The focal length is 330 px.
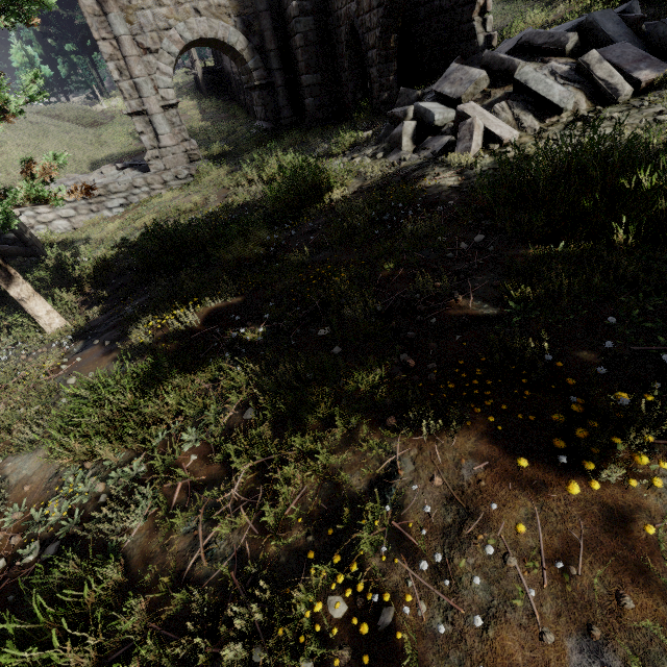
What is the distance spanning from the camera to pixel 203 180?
13.0 meters

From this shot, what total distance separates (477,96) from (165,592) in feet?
28.8

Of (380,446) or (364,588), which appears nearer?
(364,588)

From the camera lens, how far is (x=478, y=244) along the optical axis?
3740 mm

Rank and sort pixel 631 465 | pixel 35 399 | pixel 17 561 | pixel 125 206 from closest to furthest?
pixel 631 465 → pixel 17 561 → pixel 35 399 → pixel 125 206

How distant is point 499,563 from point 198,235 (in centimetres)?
767

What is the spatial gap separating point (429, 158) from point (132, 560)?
22.6ft

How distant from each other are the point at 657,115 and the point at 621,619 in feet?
20.5

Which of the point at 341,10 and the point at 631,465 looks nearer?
the point at 631,465

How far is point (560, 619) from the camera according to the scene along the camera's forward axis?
1.36m

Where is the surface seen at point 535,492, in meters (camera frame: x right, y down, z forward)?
(1.02, 0.81, 1.69)

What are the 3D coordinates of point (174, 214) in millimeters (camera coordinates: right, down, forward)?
(-5346, -4014, 11219)

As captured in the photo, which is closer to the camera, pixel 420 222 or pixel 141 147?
pixel 420 222

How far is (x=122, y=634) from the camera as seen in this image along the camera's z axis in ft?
6.21

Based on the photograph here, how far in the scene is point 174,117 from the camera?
1456 centimetres

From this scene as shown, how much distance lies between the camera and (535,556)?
1521mm

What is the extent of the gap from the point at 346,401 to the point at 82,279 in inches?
373

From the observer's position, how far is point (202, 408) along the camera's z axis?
314 centimetres

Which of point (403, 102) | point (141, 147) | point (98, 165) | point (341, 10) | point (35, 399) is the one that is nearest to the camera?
point (35, 399)

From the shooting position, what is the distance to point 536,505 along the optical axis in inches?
64.9

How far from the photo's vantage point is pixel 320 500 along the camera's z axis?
2.00 m

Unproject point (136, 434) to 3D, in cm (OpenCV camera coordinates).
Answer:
(-173, 88, 291)

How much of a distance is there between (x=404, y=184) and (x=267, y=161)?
6699 mm
